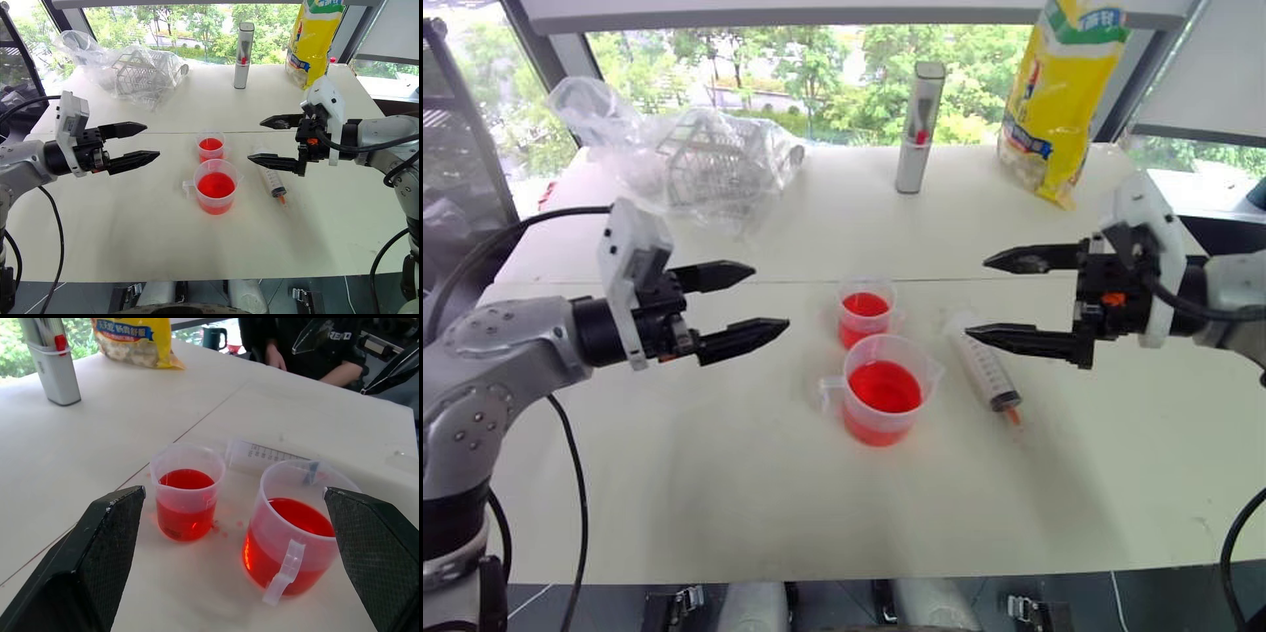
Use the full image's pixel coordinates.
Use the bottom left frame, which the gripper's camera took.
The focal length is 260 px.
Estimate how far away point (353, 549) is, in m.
0.08
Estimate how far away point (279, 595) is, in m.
0.21
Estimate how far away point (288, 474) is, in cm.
25.7
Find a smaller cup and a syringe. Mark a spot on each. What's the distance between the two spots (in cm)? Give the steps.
Smaller cup: pixel (189, 491), depth ≈ 23.6 cm
Syringe: pixel (274, 455), depth ≈ 36.5 cm
Difference across the image ≈ 12.0 cm
Depth difference = 36.5 - 23.6 = 12.9 cm
Total distance = √(difference across the image² + depth difference²) = √(12.0² + 12.9²) = 17.6 cm
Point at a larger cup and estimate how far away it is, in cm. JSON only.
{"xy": [298, 535], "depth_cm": 18.9}
